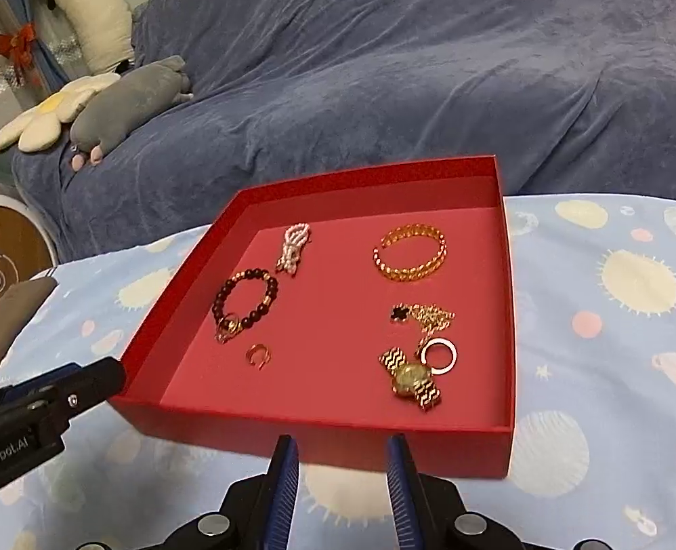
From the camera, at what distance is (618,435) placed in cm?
16.7

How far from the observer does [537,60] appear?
69.3 cm

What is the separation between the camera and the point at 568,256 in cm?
27.6

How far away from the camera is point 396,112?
73.6 centimetres

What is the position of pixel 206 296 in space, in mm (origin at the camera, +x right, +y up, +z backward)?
(-110, -16, -340)

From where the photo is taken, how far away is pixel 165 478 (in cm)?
22.3

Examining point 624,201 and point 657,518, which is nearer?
point 657,518

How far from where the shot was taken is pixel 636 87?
1.885 ft

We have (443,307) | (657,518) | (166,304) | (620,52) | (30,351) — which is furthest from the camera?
(620,52)

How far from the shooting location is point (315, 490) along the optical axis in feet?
0.639

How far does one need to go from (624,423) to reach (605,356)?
0.148 ft

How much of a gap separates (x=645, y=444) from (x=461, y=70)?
2.428ft

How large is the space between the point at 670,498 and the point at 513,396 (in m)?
0.106

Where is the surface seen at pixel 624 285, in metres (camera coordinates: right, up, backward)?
(0.198, 0.000, -0.241)

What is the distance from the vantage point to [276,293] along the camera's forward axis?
0.330 m

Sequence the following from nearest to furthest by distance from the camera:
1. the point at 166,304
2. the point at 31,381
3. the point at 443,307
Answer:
the point at 31,381, the point at 443,307, the point at 166,304

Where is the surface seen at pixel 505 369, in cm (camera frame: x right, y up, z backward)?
(9.4, -5.1, -21.7)

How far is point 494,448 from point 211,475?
162mm

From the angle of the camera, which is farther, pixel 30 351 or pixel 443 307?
pixel 30 351

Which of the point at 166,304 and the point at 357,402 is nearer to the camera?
the point at 357,402

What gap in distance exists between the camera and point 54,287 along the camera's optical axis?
501mm

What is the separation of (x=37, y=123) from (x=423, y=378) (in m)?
1.434

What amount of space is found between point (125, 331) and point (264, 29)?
3.658 ft
